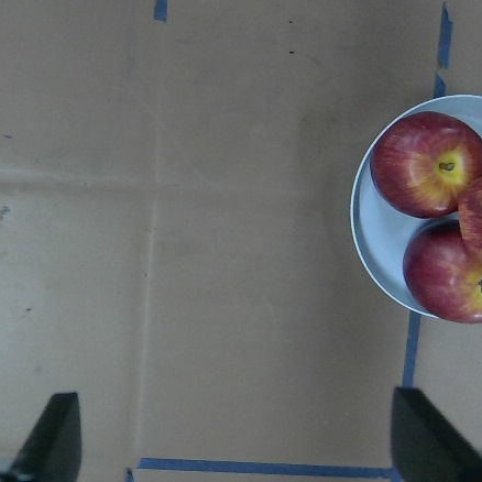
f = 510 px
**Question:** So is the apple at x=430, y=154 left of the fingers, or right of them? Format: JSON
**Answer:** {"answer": "right"}

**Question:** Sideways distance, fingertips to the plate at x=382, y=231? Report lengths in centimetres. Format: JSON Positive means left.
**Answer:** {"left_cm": -14.1}

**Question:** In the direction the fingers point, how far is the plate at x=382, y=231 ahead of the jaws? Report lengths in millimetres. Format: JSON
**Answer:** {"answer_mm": 269}

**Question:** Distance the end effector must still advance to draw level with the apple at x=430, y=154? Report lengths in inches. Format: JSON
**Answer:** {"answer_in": 8.1}

